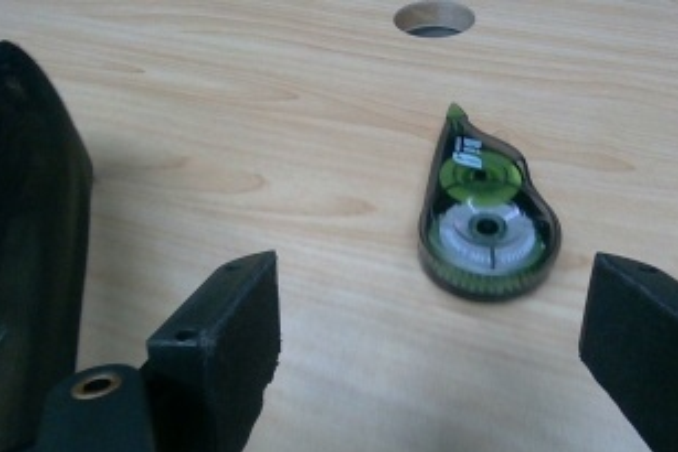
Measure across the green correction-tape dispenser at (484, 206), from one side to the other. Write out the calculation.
Real size ≈ 4.9 cm
Edge pixels: (427, 192), (558, 225)
Size in the image = √((558 - 427)² + (225 - 192)²) = 135 px
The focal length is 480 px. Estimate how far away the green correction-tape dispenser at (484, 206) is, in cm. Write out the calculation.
Distance = focal length · real size / size in the image = 480 · 4.9 / 135 = 17.4 cm
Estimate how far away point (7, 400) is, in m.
0.087
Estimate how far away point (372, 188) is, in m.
0.201
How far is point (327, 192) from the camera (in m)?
0.202
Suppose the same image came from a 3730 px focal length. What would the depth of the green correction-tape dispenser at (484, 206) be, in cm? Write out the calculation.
Distance = focal length · real size / size in the image = 3730 · 4.9 / 135 = 135.4 cm
